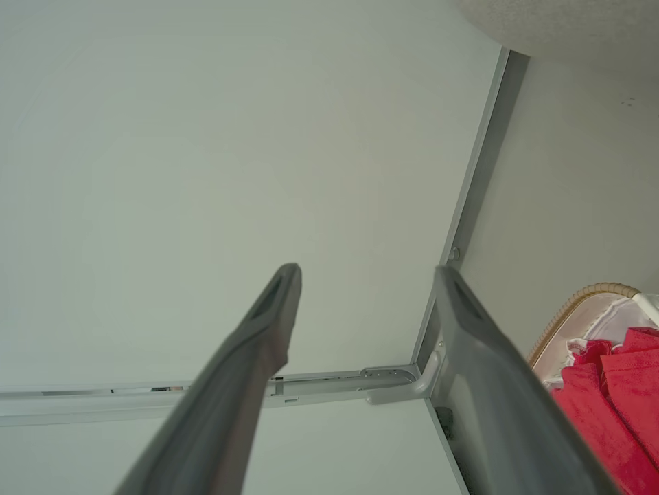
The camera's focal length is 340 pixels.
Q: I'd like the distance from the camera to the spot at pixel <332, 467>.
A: Roughly 74.0 centimeters.
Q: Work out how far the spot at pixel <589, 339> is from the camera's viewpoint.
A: Roughly 39.1 centimeters.
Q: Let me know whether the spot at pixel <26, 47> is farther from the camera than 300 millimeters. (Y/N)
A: Y.
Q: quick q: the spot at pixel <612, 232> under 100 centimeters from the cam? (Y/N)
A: Y.
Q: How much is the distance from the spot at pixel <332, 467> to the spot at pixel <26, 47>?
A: Roughly 95.2 centimeters.
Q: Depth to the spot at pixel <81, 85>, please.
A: Roughly 57.1 centimeters.
